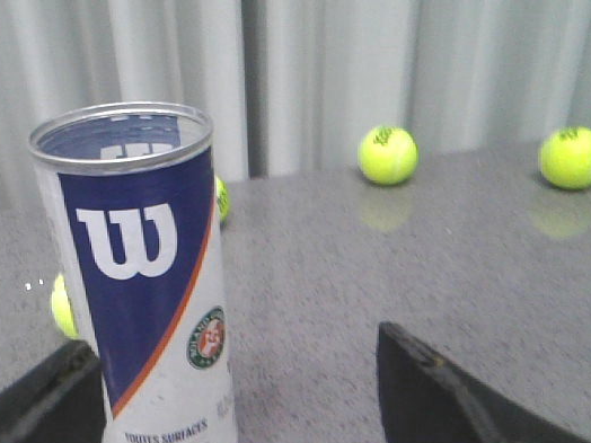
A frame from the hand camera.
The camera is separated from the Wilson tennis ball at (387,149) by 63.2cm.
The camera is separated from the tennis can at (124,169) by 19.2cm.
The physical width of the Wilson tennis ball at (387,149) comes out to 6.7cm.
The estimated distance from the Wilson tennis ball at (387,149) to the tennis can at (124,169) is 49.4cm.
